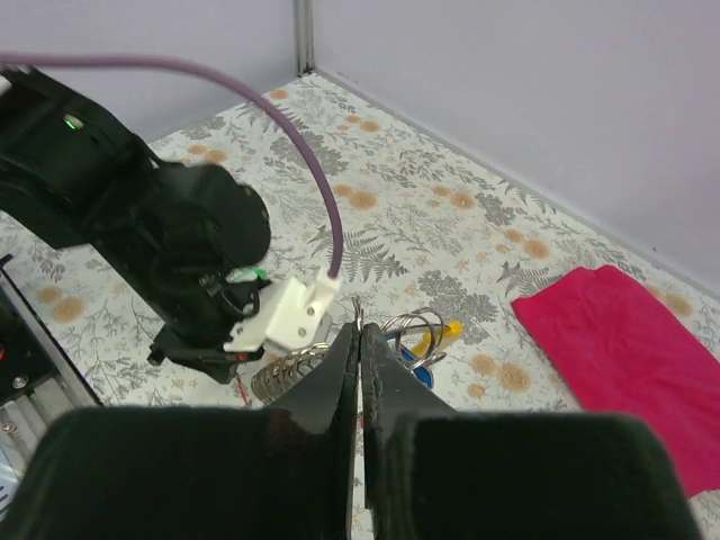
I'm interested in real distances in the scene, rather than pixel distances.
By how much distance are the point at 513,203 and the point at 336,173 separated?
1.021ft

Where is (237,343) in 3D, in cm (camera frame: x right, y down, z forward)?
(-9.5, 5.2, 33.2)

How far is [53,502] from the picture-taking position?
0.030 m

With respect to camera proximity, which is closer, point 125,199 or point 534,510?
point 534,510

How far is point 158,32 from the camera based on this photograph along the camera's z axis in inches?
29.93

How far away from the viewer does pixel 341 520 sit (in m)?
0.069

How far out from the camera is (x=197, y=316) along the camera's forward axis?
0.331 m

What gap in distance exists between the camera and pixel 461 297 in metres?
0.623

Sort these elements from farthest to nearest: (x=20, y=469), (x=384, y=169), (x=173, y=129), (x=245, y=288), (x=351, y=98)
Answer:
(x=351, y=98), (x=173, y=129), (x=384, y=169), (x=20, y=469), (x=245, y=288)

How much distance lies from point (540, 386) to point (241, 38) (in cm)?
84.8

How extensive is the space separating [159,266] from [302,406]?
0.255 metres

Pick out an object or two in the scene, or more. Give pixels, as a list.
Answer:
- keyring [414,329]
- coiled strand [281,372]

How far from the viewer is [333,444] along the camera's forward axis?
0.045 meters

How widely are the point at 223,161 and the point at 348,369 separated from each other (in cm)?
74.9

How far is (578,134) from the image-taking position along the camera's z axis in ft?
2.286

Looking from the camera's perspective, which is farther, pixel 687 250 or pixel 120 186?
pixel 687 250

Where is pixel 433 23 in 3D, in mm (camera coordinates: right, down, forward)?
(122, -439, 761)

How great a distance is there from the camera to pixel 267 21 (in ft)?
2.979
